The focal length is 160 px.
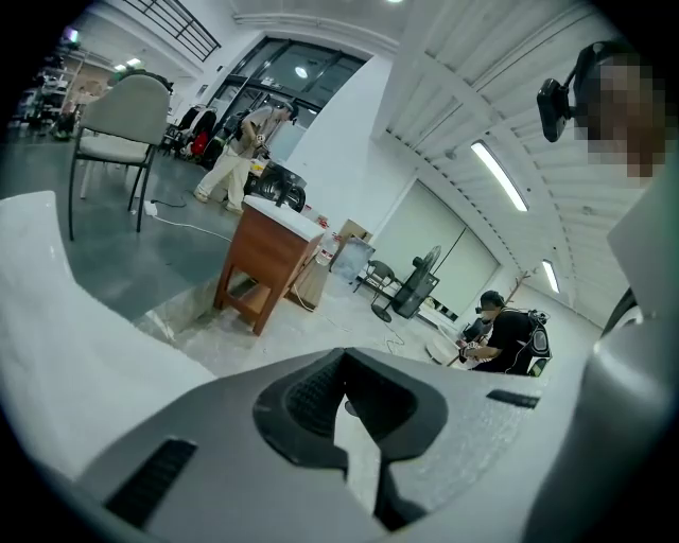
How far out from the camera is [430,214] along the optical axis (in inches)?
128.26

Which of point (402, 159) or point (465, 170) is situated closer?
point (465, 170)

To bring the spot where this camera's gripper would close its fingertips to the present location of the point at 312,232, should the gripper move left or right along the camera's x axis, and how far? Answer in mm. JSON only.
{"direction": "left", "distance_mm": 172}

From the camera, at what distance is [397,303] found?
3236mm

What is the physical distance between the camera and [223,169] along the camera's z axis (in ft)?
4.952

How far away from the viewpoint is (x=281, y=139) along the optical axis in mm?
2978

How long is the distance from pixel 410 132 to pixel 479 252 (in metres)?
3.420

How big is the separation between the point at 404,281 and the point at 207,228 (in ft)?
12.182

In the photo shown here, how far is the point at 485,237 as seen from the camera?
3256 mm

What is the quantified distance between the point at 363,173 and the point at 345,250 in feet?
5.443

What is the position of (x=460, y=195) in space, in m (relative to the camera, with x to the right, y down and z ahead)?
(2.729, -1.675, 2.965)

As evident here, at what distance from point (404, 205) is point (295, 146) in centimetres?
276.7

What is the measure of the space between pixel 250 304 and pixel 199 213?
1.123 metres

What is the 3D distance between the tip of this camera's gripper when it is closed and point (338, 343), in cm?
147.3

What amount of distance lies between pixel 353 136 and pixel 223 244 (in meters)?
3.209

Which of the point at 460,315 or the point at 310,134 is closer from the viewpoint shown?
the point at 310,134

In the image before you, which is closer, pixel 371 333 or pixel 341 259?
pixel 371 333

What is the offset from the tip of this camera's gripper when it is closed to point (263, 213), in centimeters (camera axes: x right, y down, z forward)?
(-40.2, -33.8, 64.3)

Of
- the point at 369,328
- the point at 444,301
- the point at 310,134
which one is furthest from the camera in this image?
the point at 444,301

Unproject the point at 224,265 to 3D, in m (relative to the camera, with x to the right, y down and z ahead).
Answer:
(-0.702, -0.021, 0.849)

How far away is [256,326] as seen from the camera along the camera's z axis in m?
0.965

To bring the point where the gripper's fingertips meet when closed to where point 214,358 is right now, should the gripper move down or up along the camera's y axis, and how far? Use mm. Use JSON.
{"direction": "down", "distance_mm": 439}

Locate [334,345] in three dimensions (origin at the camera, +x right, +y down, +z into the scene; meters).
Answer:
(-0.054, 0.693, 1.381)

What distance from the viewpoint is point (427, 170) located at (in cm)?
286.3

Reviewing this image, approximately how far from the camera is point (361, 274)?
332.0 cm

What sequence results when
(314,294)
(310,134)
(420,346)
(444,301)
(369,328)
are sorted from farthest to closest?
(444,301), (310,134), (420,346), (369,328), (314,294)

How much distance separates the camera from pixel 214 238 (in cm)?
110.1
